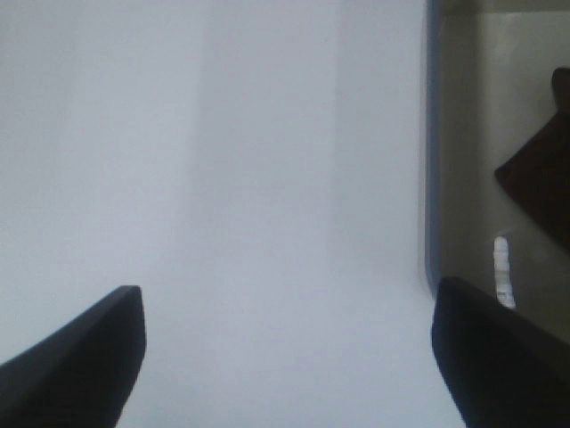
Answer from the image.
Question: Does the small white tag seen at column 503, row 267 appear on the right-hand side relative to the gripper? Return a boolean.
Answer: true

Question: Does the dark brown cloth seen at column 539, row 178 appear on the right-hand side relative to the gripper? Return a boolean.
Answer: true

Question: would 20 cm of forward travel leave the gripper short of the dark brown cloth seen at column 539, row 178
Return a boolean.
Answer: true

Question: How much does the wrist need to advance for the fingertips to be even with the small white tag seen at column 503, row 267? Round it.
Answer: 27 cm

